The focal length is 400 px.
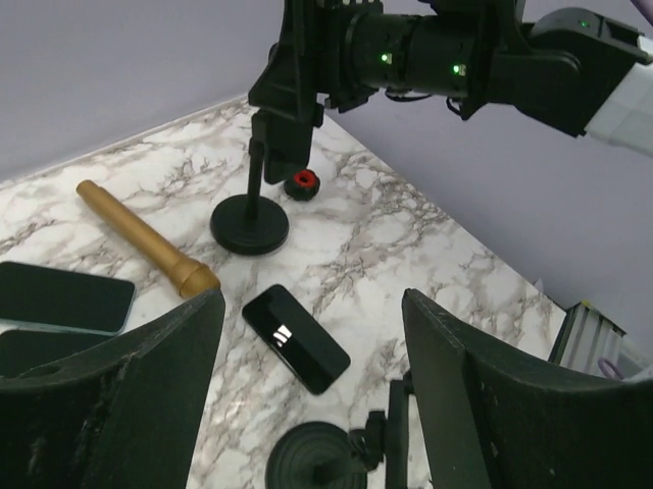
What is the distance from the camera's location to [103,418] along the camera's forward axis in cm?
7.1

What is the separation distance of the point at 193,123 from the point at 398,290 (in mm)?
446

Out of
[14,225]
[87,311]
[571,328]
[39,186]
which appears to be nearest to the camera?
[87,311]

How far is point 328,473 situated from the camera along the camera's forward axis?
1.297ft

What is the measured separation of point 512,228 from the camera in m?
0.74

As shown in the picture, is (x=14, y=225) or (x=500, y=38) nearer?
(x=500, y=38)

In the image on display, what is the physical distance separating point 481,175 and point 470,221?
0.10 meters

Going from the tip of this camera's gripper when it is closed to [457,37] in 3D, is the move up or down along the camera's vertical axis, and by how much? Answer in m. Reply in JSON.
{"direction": "up", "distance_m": 0.168}

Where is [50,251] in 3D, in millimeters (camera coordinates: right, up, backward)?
(-338, -2, -479)

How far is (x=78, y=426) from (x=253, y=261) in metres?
0.50

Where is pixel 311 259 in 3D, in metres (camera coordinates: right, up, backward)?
(-0.026, -0.015, -0.599)

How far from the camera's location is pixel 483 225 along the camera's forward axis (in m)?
0.78

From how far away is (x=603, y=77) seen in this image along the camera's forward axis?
9.58 inches

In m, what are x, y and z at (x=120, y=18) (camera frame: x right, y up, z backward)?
(-0.257, 0.285, -0.488)

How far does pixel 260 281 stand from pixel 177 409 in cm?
44.8

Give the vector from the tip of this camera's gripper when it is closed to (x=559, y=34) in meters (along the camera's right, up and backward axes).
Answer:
(0.147, 0.150, -0.092)

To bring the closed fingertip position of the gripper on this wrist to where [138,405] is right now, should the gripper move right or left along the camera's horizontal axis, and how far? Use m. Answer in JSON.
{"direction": "left", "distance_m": 0.034}

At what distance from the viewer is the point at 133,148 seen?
0.61 m

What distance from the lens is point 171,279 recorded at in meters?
0.48

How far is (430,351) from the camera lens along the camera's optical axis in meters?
0.11

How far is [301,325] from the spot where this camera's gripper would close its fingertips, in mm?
383

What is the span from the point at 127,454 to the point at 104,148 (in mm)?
625

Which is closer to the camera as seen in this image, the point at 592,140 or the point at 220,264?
the point at 220,264

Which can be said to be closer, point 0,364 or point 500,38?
point 500,38

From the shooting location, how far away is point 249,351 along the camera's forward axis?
489mm

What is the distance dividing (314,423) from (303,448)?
1.23 inches

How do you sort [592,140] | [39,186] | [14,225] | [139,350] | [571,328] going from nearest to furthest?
[139,350] < [14,225] < [39,186] < [592,140] < [571,328]
